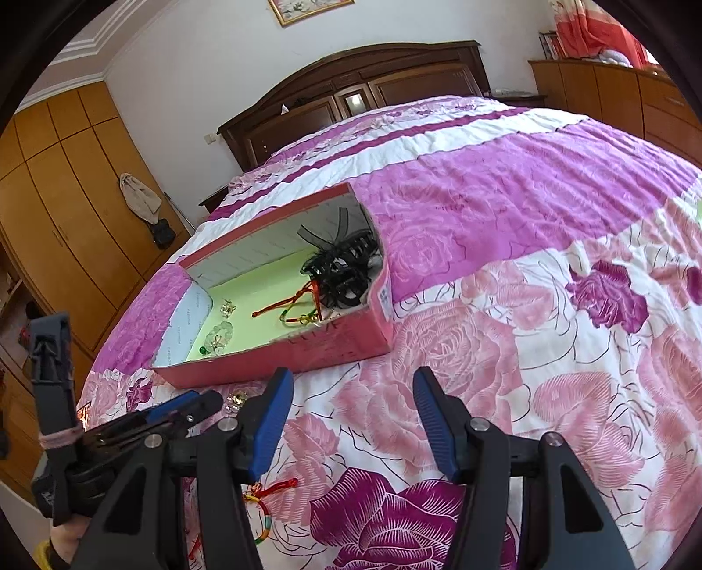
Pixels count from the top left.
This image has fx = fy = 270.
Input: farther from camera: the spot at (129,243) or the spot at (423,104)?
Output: The spot at (129,243) is deeper.
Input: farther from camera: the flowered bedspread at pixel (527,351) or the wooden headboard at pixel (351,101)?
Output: The wooden headboard is deeper.
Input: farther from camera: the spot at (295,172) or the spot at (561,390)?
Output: The spot at (295,172) is deeper.
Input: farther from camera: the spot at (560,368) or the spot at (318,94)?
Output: The spot at (318,94) is deeper.
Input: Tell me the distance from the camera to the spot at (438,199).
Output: It's about 32 centimeters away.
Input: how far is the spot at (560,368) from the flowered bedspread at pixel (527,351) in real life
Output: Best guess: 3 centimeters.
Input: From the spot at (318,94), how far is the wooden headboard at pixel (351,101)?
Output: Approximately 25 centimeters.
